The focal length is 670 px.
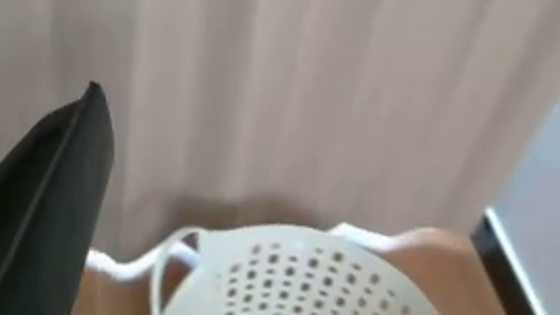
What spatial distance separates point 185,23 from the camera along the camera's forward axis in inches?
35.91

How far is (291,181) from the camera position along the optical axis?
1249mm

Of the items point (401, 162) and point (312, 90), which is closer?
point (312, 90)

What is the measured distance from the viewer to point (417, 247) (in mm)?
1517

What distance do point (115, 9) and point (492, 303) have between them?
1.009 m

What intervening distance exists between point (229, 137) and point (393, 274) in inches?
13.56

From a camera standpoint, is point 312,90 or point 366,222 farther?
point 366,222

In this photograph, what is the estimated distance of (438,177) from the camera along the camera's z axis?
1333mm

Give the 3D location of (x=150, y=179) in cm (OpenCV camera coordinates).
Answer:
(-22.1, 3.7, 115.3)

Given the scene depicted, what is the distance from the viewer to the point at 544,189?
1.252 m

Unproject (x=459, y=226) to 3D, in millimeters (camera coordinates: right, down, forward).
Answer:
(405, 156, 1492)

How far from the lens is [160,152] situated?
3.640 feet

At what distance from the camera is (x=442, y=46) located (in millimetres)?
1043

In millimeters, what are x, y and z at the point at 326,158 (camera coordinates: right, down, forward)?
(86, 1, 1215)

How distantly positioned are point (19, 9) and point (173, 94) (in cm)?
24.2

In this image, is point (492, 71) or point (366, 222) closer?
point (492, 71)

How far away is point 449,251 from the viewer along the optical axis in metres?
1.515

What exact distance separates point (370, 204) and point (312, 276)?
0.292 meters

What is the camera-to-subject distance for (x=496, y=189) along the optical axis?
1.383 metres

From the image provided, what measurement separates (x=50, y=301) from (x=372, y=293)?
101.3 centimetres

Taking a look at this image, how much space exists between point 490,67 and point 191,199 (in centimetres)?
57.7
